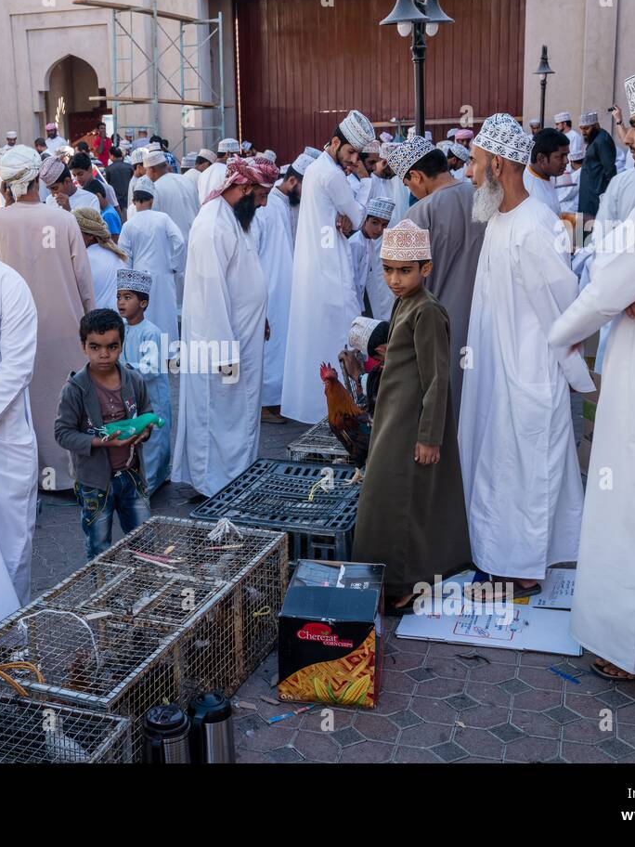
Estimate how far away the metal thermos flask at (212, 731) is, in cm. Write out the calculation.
Edges: (209, 691), (213, 763)
Physical span ~ 22.0 cm
Span in pixels = sqrt((213 - 209)**2 + (763 - 691)**2) = 72 px
Focal length ~ 1050 px
Distance = focal length * physical span / span in pixels = 1050 * 22.0 / 72 = 320.8 cm
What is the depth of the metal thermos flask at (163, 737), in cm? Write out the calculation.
Edges: (166, 704), (166, 764)
Physical span ~ 17.5 cm
Span in pixels = 764 - 704 = 60 px
Distance = focal length * physical span / span in pixels = 1050 * 17.5 / 60 = 306.2 cm
